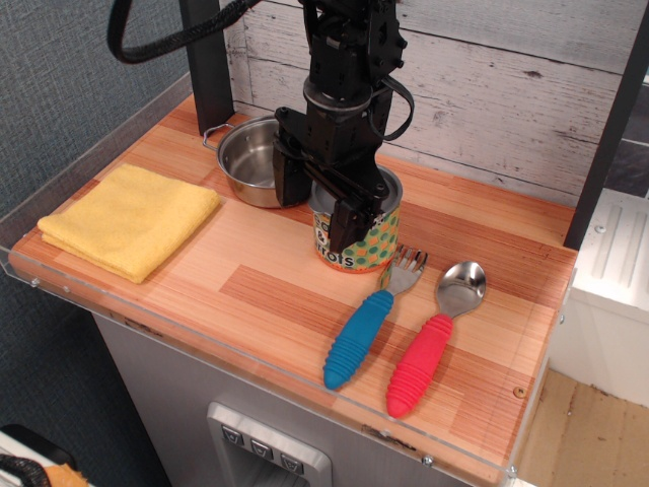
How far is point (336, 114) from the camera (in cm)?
34.4
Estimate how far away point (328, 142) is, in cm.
36.7
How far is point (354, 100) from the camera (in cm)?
34.6
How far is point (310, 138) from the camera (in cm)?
37.9
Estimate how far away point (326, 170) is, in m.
0.40
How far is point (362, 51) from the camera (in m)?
0.33
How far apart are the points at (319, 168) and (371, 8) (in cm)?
12.4
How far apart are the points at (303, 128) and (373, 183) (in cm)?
6.5
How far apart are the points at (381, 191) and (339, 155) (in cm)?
3.4
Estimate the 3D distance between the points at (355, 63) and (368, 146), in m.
0.07
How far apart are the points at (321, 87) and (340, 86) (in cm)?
1.3
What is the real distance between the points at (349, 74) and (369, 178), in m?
0.07
